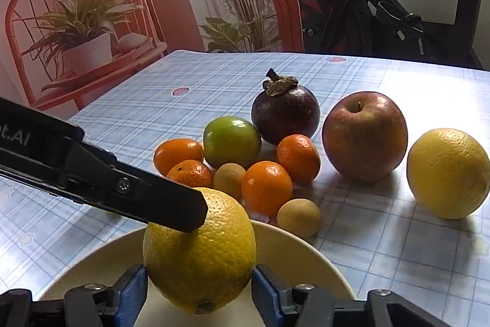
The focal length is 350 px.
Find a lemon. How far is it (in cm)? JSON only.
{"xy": [200, 269], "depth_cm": 13.4}
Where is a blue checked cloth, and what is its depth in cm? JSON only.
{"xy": [9, 242], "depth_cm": 32.0}
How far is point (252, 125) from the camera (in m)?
0.289
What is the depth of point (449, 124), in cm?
25.8
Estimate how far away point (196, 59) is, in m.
0.601
